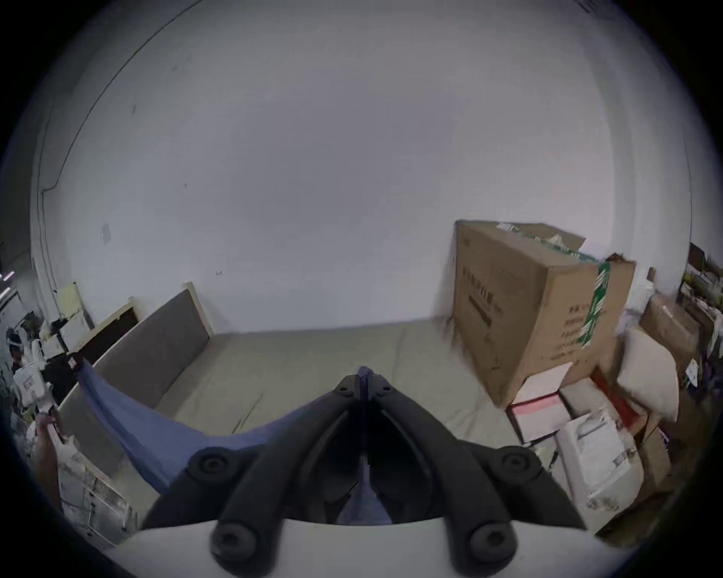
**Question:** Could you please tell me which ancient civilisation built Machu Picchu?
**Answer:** Machu Picchu was built by the Inca civilisation.

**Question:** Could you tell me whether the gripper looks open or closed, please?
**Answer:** Closed, or nearly so.

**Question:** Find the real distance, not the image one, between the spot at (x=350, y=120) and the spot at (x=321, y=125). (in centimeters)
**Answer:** 12.5 centimeters

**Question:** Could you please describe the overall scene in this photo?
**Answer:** A dark gripper reaches over a beige, bed-like surface set against a plain pale wall, with blue fabric in or near its jaws. A big cardboard box stands on the right near a cluttered pile of boxes and other items. On the left there is a grey padded panel, with more clutter beyond it.

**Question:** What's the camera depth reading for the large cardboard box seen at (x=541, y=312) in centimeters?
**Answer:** 40.0 centimeters

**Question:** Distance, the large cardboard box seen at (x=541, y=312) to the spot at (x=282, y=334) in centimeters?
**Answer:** 117.5 centimeters

